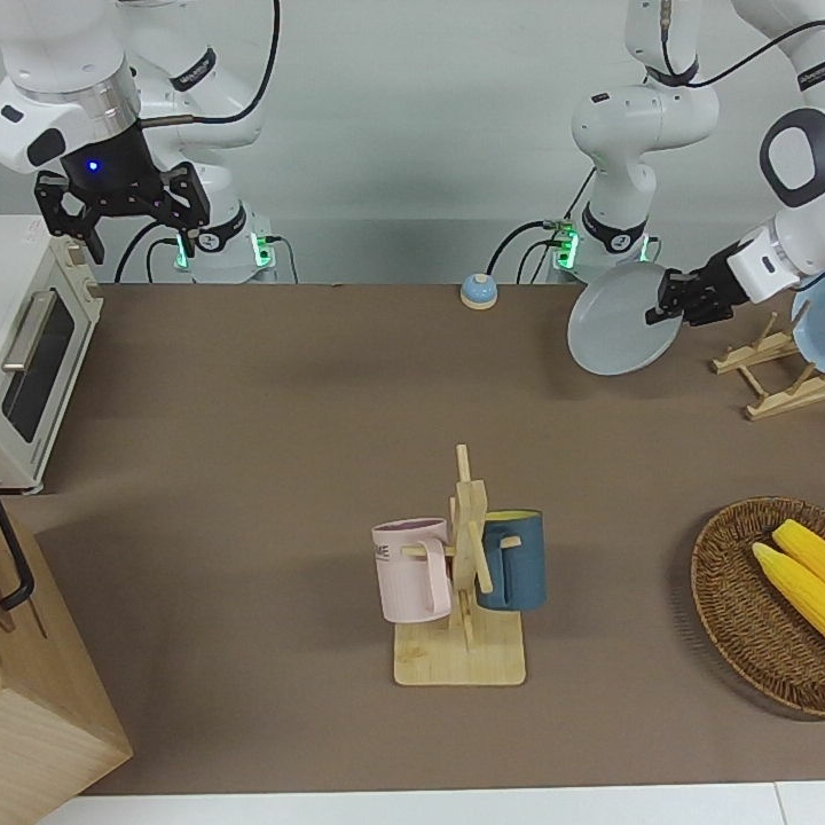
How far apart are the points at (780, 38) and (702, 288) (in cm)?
31.4
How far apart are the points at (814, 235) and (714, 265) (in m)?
0.128
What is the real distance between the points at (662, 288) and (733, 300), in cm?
9.0
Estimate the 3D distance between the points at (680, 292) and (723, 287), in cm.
6.4
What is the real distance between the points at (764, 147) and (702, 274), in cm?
16.6
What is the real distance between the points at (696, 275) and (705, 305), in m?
0.053
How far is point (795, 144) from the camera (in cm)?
79.1
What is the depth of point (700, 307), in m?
0.963
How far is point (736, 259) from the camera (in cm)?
82.6
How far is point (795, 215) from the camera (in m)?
0.813
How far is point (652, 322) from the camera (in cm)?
101.3
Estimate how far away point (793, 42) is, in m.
0.870
